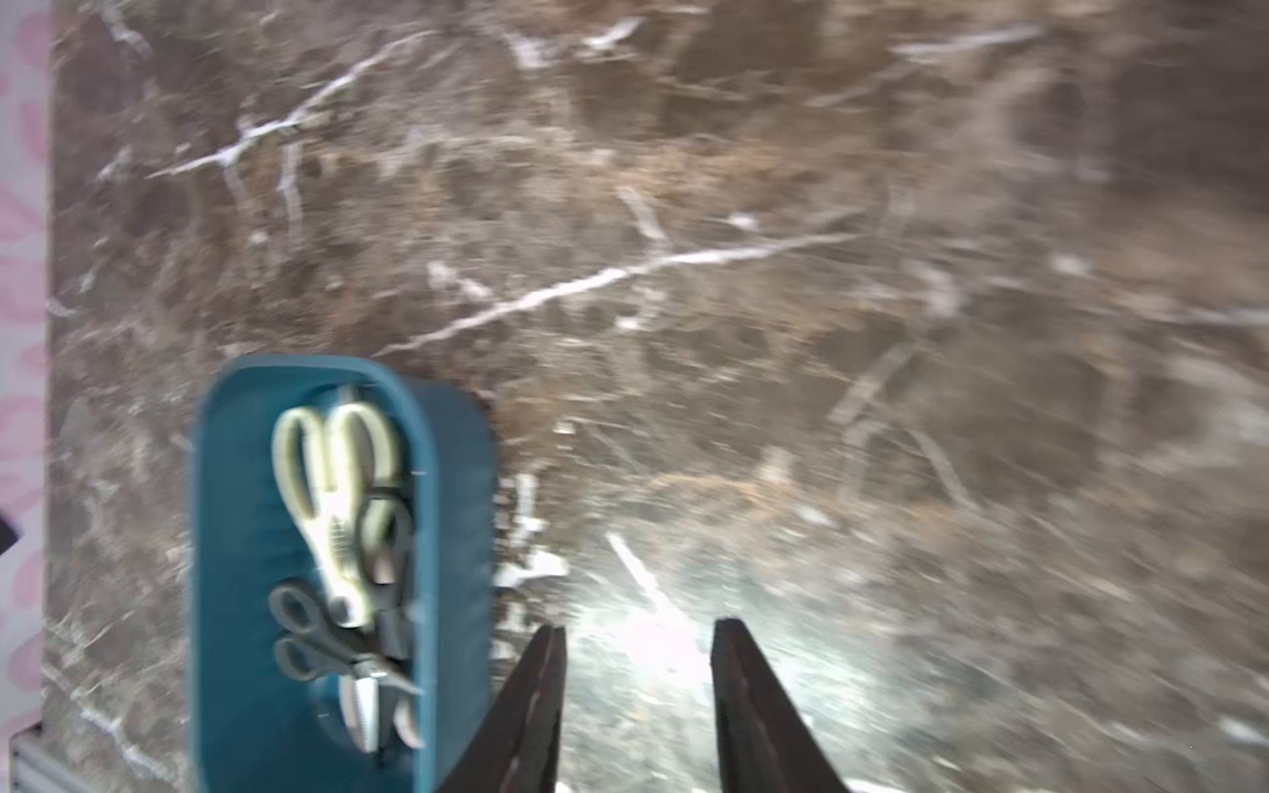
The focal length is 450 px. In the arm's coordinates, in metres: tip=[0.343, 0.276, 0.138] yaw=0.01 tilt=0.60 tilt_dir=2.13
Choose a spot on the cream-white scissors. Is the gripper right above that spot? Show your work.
Cream-white scissors: pixel (323, 483)
Spot straight below the gripper: (721, 522)
Error right in the picture ≈ -0.217 m
Error up in the picture ≈ 0.010 m
Picture right, in the arm's axes = (cos(yaw), sin(yaw)) = (cos(0.01), sin(0.01)) = (1.000, 0.010)
Picture up, in the arm's axes = (-sin(yaw), cos(yaw)) = (-0.010, 1.000)
Move = error right · picture right + error up · picture up = -0.217 · (1.000, 0.010) + 0.010 · (-0.010, 1.000) = (-0.217, 0.008) m
New position = tip + move = (0.343, 0.276) + (-0.217, 0.008) = (0.126, 0.284) m
Distance to move = √((-0.217)² + 0.008²) = 0.217 m
Lined up (within 0.02 m)? 0.217 ≥ 0.02, so no
